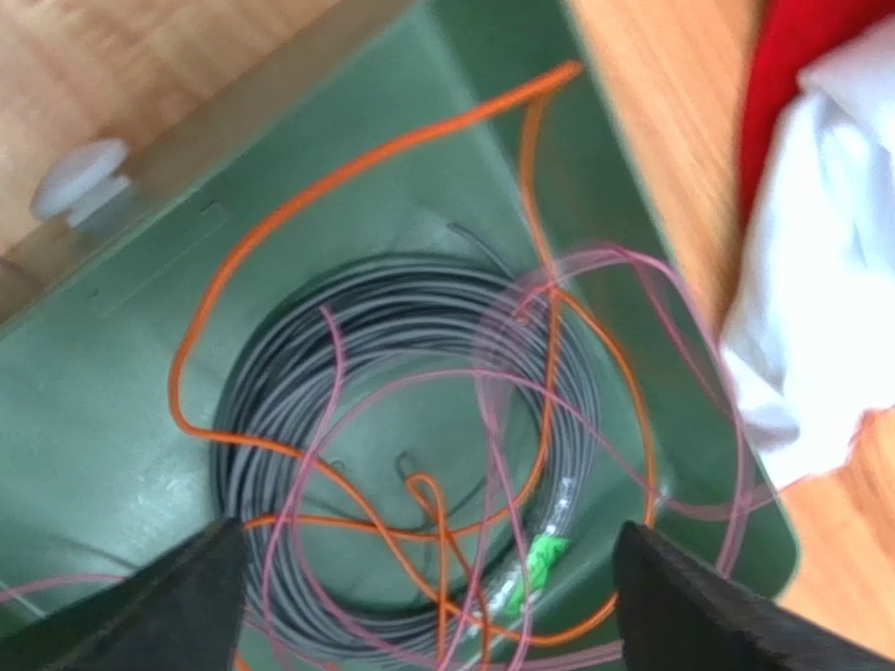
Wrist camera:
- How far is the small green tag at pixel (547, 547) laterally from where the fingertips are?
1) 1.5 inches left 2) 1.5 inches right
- 2
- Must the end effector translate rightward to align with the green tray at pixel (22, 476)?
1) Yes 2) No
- 2
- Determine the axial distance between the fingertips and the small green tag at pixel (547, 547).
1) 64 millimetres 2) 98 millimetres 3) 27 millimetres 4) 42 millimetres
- 1
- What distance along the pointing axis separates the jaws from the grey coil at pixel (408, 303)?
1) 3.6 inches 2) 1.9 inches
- 1
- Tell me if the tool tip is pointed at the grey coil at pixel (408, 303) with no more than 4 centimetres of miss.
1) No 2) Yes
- 2
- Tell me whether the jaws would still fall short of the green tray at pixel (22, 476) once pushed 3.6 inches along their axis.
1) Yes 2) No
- 2
